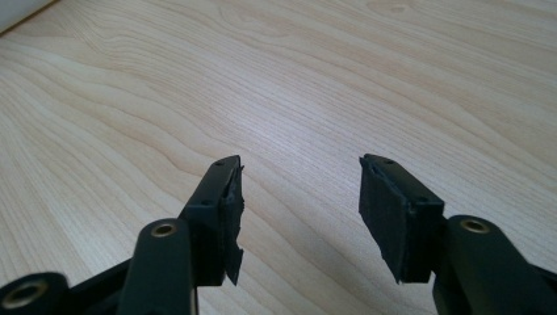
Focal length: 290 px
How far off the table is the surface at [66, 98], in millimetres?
0 mm
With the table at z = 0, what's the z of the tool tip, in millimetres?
42 mm
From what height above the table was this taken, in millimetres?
143 mm
